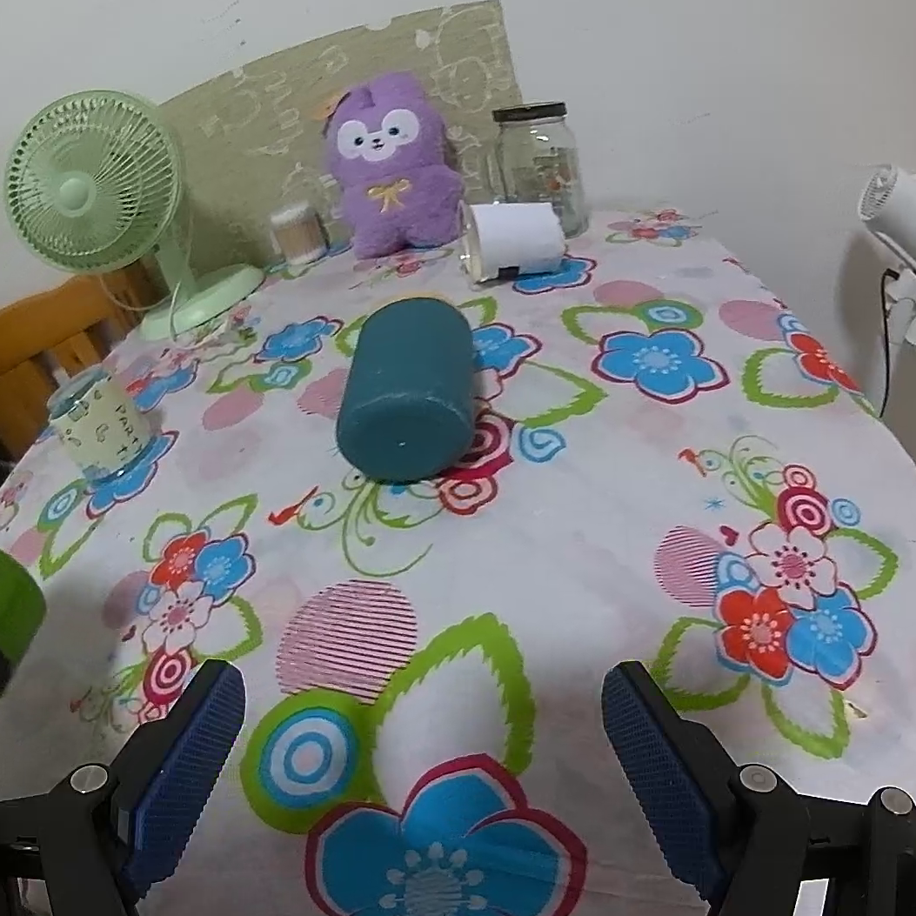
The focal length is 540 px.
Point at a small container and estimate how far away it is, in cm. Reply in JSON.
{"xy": [298, 233], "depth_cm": 57.8}
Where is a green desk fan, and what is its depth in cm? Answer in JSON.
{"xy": [112, 200], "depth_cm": 39.8}
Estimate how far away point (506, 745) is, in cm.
16.1
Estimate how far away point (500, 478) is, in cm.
24.6
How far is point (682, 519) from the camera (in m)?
0.203
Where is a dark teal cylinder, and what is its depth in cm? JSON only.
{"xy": [407, 388], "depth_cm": 22.5}
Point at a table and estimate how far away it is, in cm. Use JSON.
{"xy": [600, 558], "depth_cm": 20.2}
